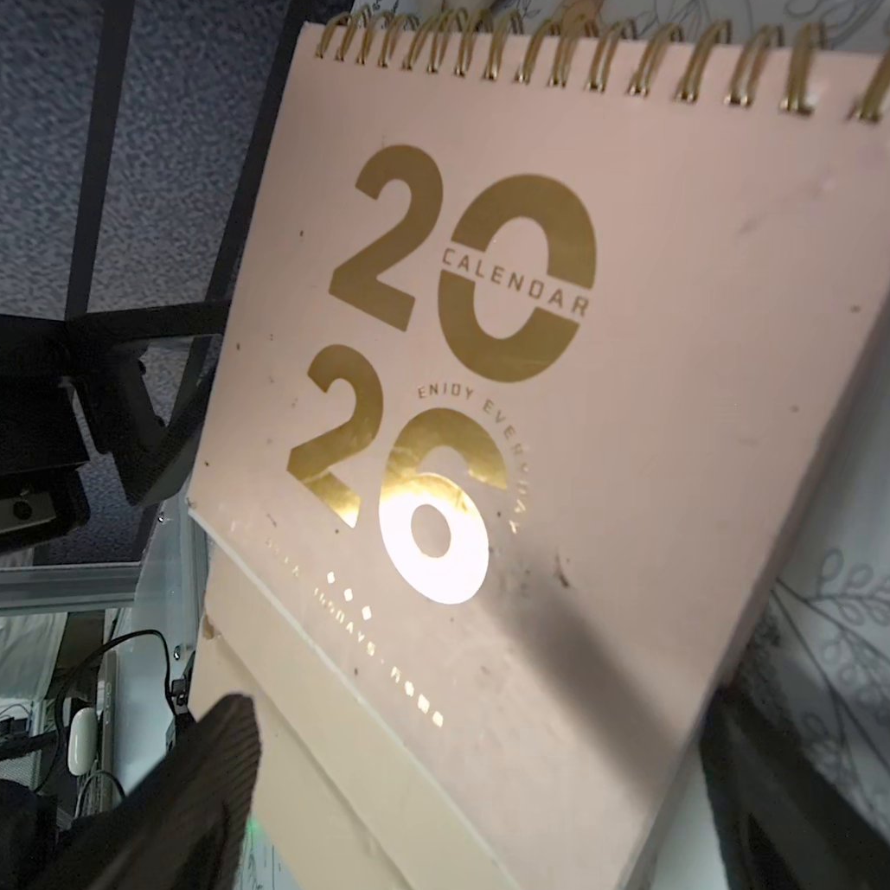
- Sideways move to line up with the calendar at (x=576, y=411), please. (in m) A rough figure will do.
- Measured left/right from the fingertips, the calendar at (x=576, y=411) sits 0.02 metres to the right.
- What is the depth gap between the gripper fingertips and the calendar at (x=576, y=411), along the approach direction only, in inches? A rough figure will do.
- The approach depth from the fingertips to the calendar at (x=576, y=411) is about 1 inch.
